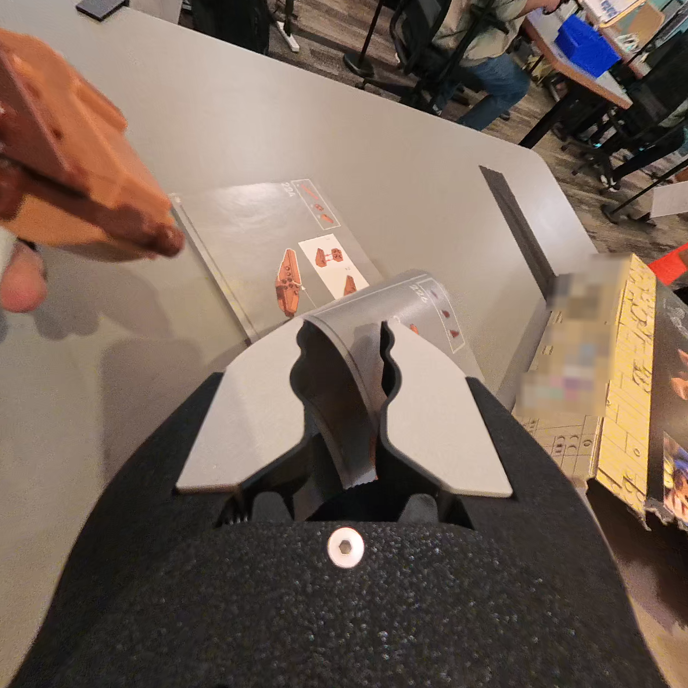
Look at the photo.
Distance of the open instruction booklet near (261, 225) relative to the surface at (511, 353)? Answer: About 0.258 meters
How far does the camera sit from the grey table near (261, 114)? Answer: About 0.285 meters
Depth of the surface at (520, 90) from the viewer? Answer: About 1.689 meters
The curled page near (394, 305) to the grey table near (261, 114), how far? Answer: About 0.259 meters
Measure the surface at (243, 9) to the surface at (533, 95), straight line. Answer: About 3.916 meters
